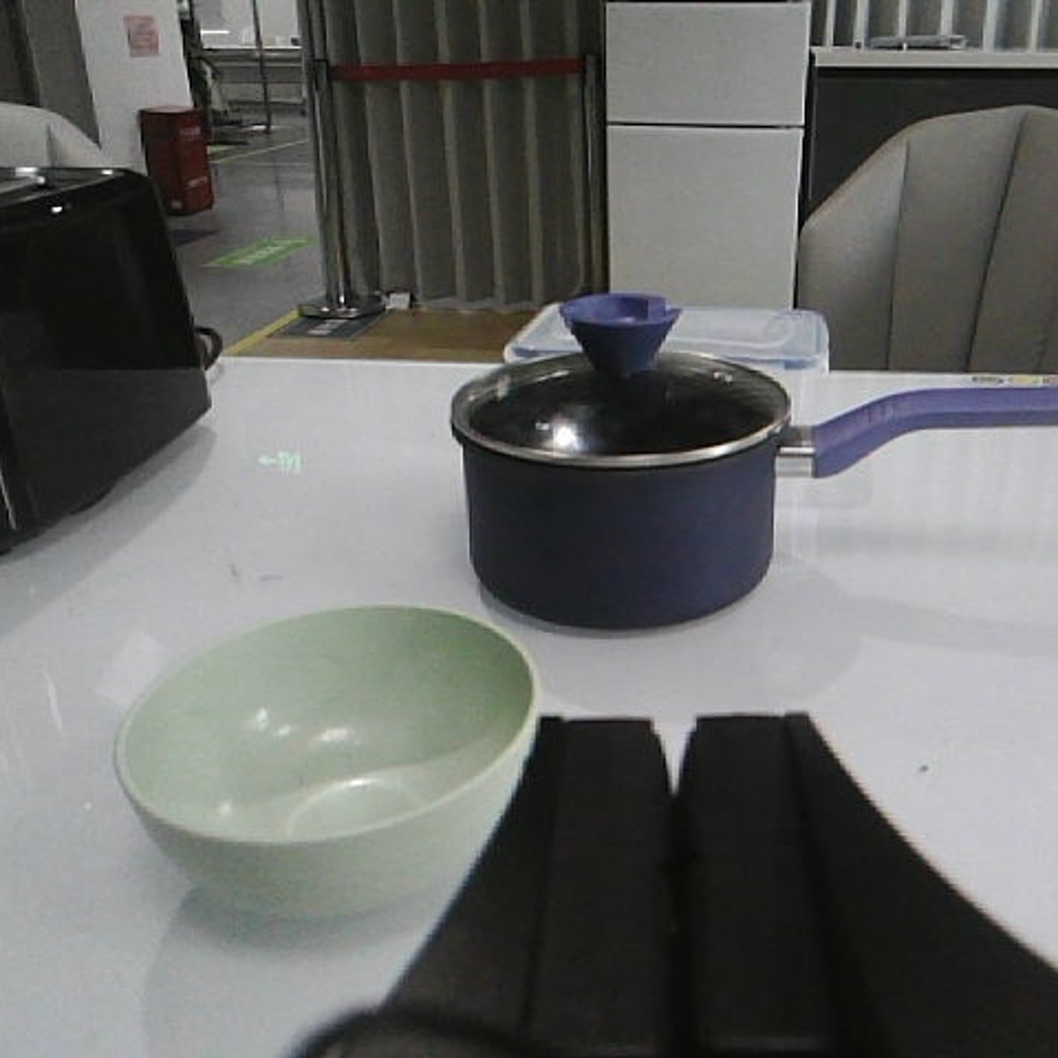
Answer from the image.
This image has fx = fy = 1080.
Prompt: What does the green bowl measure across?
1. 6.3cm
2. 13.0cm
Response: 2. 13.0cm

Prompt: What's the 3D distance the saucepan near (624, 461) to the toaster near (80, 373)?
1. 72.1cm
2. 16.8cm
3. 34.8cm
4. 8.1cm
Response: 3. 34.8cm

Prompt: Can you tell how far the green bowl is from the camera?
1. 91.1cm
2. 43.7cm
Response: 2. 43.7cm

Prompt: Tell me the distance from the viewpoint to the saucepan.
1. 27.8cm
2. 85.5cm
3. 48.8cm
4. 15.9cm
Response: 3. 48.8cm

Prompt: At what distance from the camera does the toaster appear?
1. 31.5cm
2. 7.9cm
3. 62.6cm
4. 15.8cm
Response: 3. 62.6cm

